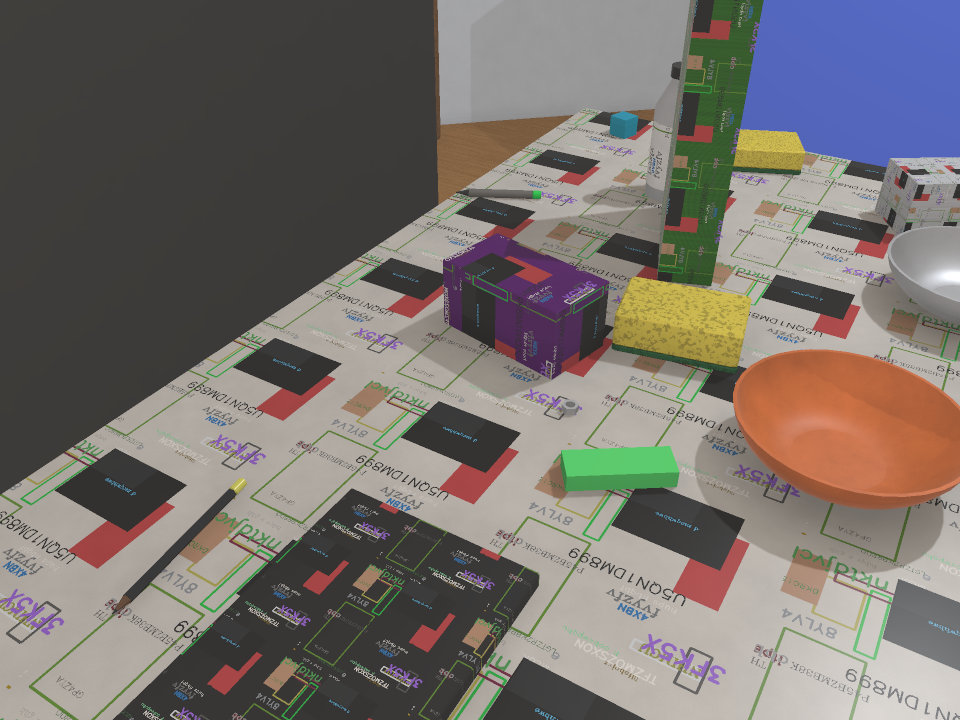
For my depth test, please say which of the block at (623, 125) and the pencil at (180, 544) is the farther object. block
Can you tell how far the surface at (663, 179) is from the camera, in centimetres? 105
Which of the bowl at (850, 428) and the surface at (173, 686) is at the greater distance from the camera? bowl at (850, 428)
Let me know the depth of the box at (525, 304). [centimetres] 75
What depth would a depth sensor at the camera report for the surface at (891, 388), in centimetres? 71
Tell me the distance from the viewpoint to the surface at (172, 321). [centimetres] 114
